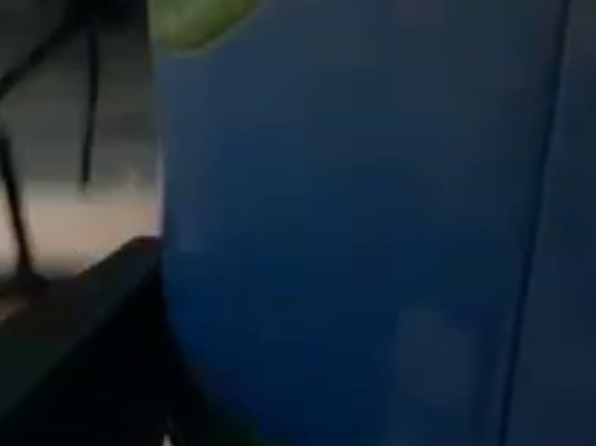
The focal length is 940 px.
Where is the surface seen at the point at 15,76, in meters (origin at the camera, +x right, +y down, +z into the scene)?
(-0.952, -0.506, 3.264)

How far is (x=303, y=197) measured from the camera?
72mm

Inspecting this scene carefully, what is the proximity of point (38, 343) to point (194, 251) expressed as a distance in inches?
0.57

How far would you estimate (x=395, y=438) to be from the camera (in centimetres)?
7.7

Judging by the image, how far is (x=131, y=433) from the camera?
91mm

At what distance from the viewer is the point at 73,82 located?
3159 millimetres

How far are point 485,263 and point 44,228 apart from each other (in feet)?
2.067

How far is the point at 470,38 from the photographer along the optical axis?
0.202 ft

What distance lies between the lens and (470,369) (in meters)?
0.072

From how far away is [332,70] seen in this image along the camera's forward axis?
0.217ft

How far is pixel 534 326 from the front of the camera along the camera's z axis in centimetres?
7.0

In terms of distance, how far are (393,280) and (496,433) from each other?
15 millimetres

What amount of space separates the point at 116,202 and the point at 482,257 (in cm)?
64.6

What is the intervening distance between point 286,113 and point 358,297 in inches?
0.60

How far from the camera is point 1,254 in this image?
638 millimetres

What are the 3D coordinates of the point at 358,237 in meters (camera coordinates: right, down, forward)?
(0.005, 0.001, 0.071)

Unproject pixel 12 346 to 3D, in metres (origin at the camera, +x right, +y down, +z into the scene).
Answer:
(-0.023, 0.010, 0.079)
